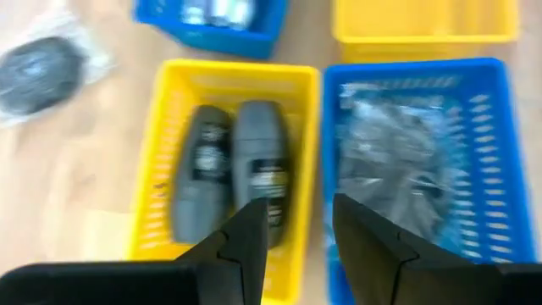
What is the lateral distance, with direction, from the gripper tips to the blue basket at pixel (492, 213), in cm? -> Right: 12.9 cm.
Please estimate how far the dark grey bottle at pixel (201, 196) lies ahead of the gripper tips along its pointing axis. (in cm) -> 7.2 cm.
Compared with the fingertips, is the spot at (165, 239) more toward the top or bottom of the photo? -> Bottom.
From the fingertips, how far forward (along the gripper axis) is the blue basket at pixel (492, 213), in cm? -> 5.4 cm.
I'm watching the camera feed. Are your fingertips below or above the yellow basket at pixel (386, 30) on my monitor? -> Below.
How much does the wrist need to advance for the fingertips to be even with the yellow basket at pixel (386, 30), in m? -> 0.168 m.
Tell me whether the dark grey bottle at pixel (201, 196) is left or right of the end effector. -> Left.
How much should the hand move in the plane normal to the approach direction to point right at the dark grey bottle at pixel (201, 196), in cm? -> Left: 6.0 cm, then down: 3.6 cm.
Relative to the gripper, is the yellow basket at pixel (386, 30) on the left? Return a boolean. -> False
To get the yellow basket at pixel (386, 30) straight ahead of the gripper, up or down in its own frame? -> Up.
